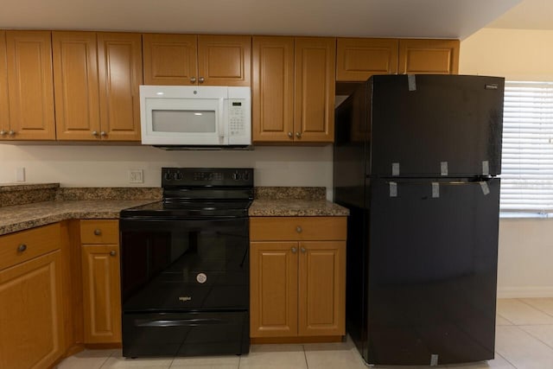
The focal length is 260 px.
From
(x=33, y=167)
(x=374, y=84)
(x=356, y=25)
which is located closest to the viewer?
(x=374, y=84)

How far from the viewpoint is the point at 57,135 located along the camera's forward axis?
5.80 ft

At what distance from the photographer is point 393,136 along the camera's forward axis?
137 cm

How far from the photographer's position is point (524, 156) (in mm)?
2188

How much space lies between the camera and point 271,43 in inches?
70.2

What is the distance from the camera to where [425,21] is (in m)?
1.63

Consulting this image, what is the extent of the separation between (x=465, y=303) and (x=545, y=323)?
3.59 ft

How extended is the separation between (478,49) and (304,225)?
2.13m

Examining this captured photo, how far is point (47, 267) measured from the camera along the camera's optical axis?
135 cm

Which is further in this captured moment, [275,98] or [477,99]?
[275,98]

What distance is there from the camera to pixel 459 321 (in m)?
1.45

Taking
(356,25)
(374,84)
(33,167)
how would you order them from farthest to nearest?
(33,167), (356,25), (374,84)

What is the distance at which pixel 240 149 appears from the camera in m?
2.11

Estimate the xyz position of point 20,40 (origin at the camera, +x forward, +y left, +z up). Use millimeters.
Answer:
(1709, 1691, 953)

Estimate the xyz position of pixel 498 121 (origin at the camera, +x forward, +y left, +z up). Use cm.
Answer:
(139, -119, 34)

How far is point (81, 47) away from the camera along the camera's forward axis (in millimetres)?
1732

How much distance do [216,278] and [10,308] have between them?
3.04 ft

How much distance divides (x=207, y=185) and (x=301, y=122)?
2.88ft

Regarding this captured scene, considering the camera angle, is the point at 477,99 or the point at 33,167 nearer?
the point at 477,99

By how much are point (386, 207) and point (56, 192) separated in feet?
7.94

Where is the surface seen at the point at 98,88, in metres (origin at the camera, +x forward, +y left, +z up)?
(1.76, 1.21, 0.65)

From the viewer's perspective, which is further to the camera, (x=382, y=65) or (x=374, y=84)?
(x=382, y=65)

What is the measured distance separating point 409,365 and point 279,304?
802mm
